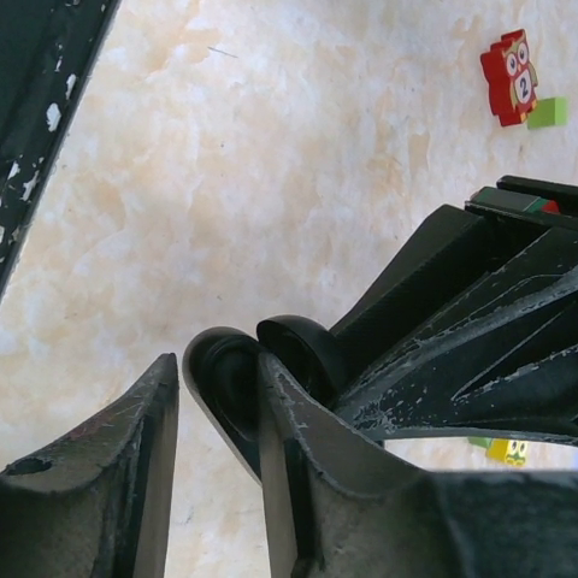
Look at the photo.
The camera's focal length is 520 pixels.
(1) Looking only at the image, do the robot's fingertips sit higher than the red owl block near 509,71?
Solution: No.
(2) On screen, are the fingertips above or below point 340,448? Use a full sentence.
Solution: The fingertips appear above point 340,448 in the photo.
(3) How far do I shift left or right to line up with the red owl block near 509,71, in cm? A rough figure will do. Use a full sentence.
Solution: In the left-right direction, the red owl block near 509,71 is displaced from the claw by 24 cm right.
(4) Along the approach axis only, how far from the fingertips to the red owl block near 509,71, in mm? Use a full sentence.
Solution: The red owl block near 509,71 lies ahead of the gripper tips, along the gripper axis, by 340 mm.
